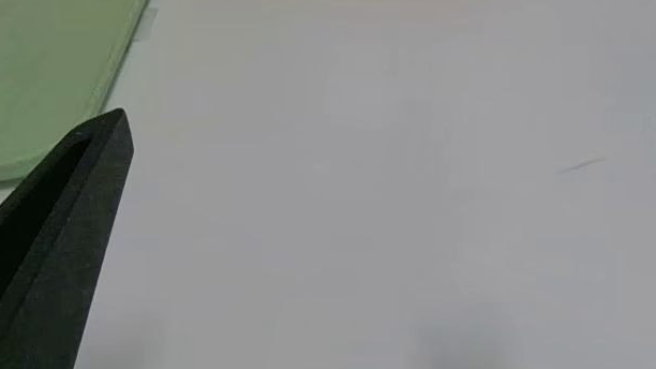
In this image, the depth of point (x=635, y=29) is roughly 34 centimeters.
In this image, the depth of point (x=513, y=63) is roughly 32 centimeters.
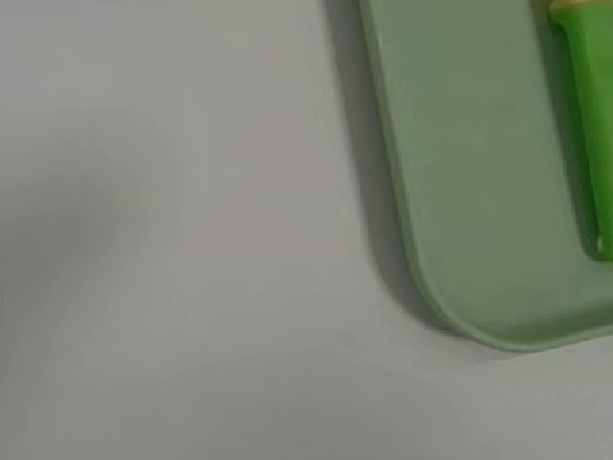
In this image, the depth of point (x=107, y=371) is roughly 23 centimeters.
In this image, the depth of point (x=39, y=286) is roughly 22 centimeters.
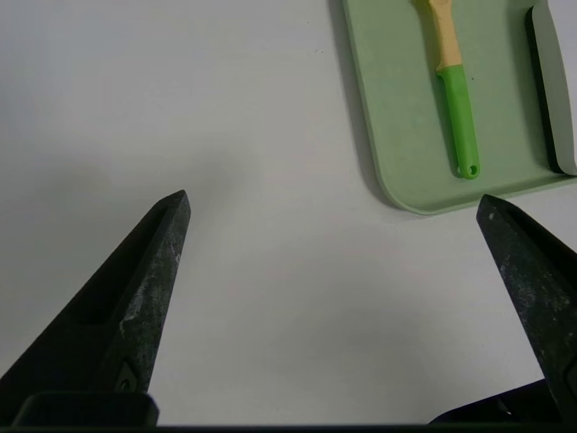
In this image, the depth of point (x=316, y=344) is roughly 25 centimeters.
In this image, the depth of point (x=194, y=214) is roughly 24 centimeters.
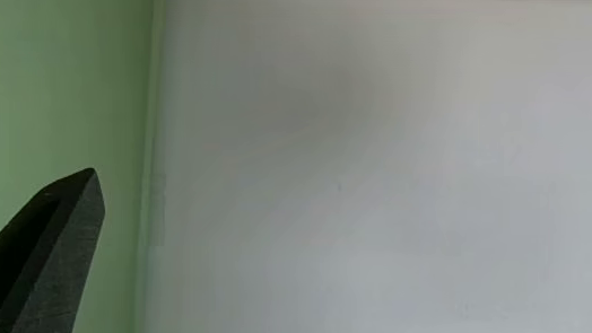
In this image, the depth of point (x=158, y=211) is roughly 31 centimeters.
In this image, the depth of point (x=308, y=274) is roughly 31 centimeters.
